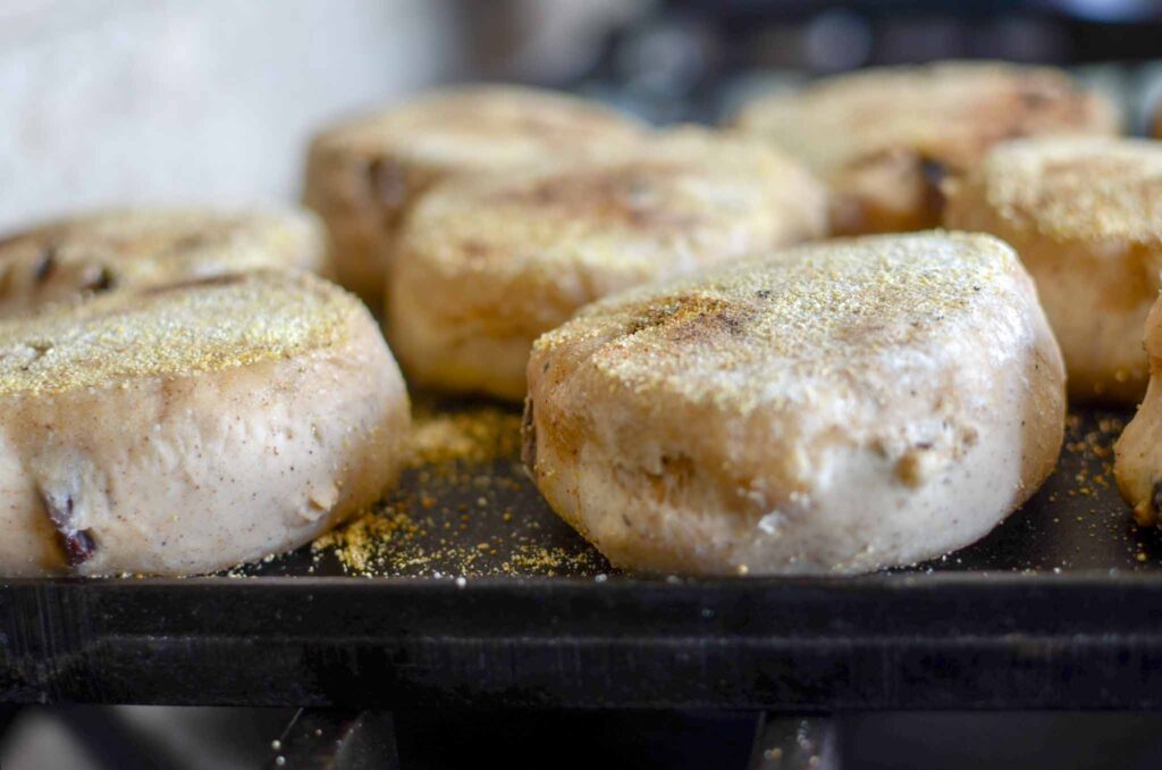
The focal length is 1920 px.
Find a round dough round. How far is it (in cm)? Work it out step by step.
Position in the image: (803, 410)
Endpoints: (529, 451), (1063, 373)
Size in the image = sqrt((1063 - 529)^2 + (451 - 373)^2) = 540 px
Physical size: about 8.4 cm
Depth = focal length * physical size / size in the image = 1920 * 8.4 / 540 = 29.9 cm
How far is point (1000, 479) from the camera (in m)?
0.304
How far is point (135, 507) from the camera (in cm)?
31.1
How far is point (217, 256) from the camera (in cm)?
39.6
